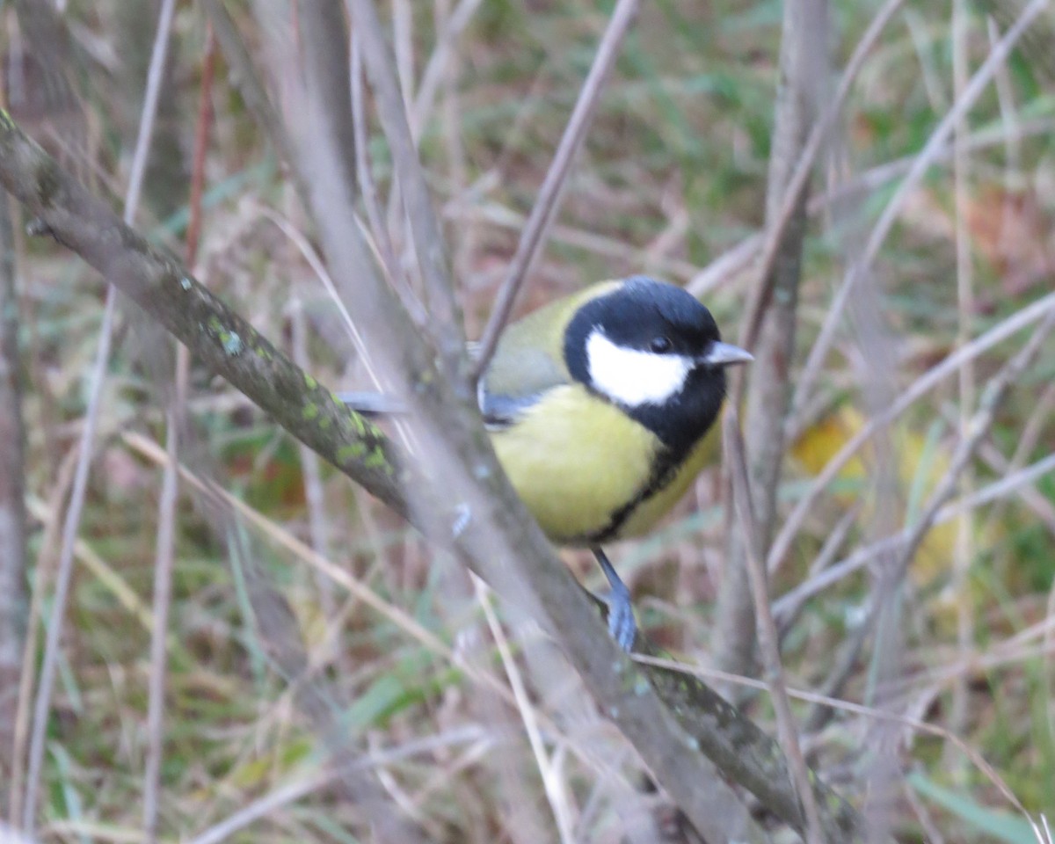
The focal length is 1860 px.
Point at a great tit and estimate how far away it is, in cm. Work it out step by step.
Pixel: (603, 411)
Edge pixels: (613, 636), (642, 275)
Size in the image = √((642 − 613)² + (636 − 275)²) = 362 px
Actual size ≈ 9.8 cm
Distance = focal length × actual size ÷ size in the image = 1860 × 9.8 ÷ 362 = 50.4 cm
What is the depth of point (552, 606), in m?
0.34
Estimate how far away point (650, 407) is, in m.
0.50
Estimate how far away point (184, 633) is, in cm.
65.4
